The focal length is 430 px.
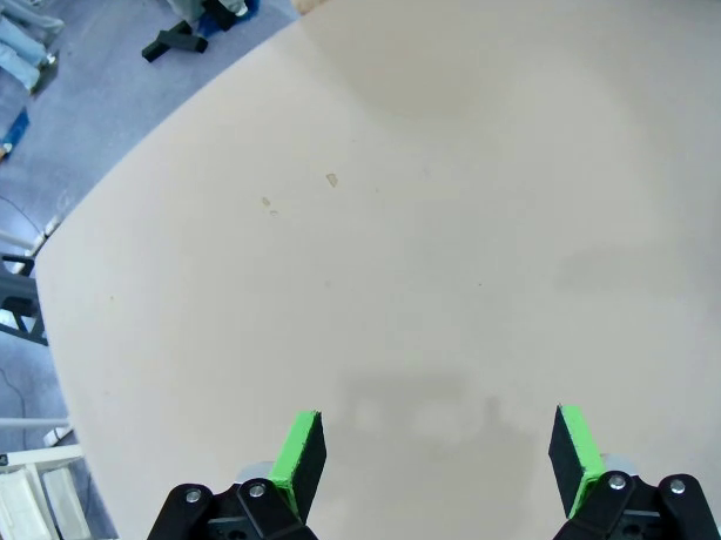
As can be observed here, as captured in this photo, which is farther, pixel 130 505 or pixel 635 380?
pixel 130 505

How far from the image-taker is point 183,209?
36.6 centimetres

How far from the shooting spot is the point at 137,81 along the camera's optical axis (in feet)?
5.895

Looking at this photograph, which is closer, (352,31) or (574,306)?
(574,306)

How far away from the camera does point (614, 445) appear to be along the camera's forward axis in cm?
23.0

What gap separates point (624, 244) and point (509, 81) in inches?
6.06

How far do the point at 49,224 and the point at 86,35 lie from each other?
147.2 centimetres

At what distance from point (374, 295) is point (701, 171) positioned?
0.894ft

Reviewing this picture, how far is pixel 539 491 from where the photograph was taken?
23.9 centimetres

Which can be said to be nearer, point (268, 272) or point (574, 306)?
point (574, 306)

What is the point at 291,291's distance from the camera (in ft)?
1.040

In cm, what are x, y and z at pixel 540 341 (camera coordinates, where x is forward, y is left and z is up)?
(26.0, -11.8, -4.6)

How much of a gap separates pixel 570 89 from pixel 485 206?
0.406ft

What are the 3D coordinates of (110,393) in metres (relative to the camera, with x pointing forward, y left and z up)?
(0.353, 0.244, -0.119)

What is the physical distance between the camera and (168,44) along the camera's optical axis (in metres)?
1.701

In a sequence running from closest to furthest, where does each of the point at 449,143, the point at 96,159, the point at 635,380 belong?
the point at 635,380
the point at 449,143
the point at 96,159

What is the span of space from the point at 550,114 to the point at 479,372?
0.651ft

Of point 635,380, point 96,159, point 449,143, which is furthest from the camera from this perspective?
point 96,159

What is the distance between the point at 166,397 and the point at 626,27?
0.522 metres

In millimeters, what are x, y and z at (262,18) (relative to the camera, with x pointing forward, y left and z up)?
(1656, 444, 1139)

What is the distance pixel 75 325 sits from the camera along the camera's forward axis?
1.262ft

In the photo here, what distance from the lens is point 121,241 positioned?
1.260 ft

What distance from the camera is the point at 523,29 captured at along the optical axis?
0.307 metres
